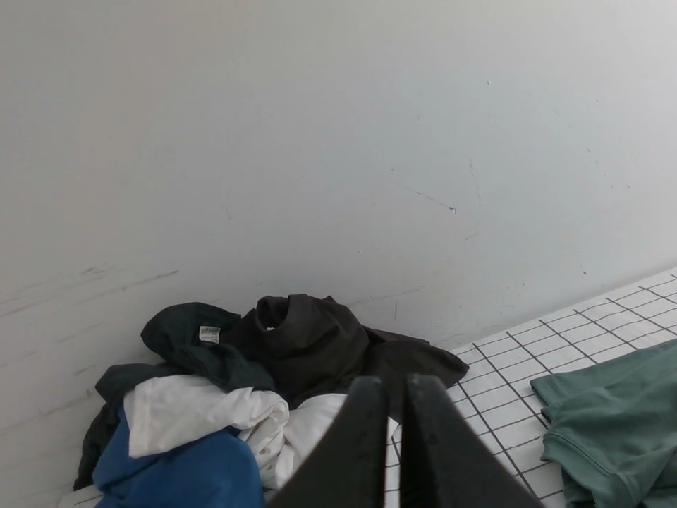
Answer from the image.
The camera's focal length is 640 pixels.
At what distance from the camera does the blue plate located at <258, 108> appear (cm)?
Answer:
I can't answer that: there isn't a blue plate in the photo.
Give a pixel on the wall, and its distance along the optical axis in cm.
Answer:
<351, 142>, 78.3 cm
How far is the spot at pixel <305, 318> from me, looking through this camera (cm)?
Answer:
The depth of the spot at pixel <305, 318> is 73.5 cm.
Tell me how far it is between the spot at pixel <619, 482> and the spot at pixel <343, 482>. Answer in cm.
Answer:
The estimated distance from the spot at pixel <343, 482> to the spot at pixel <619, 482> is 44.5 cm.
